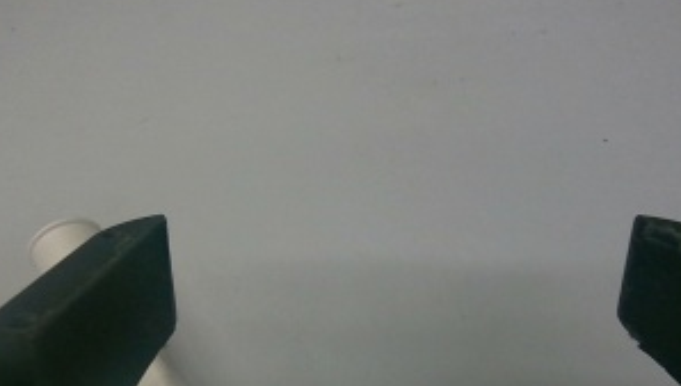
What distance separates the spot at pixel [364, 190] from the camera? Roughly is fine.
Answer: Approx. 20 centimetres.
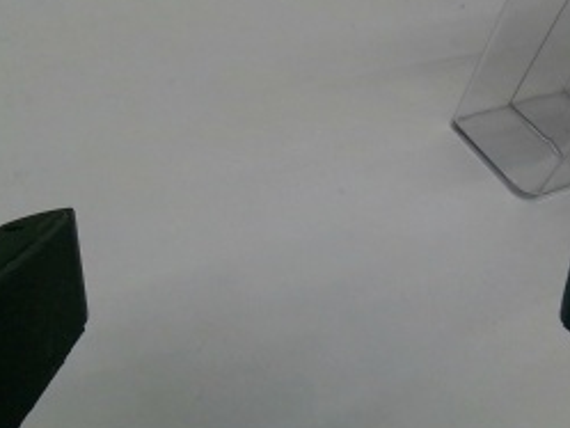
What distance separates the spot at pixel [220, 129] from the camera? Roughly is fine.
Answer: Approx. 23 centimetres.
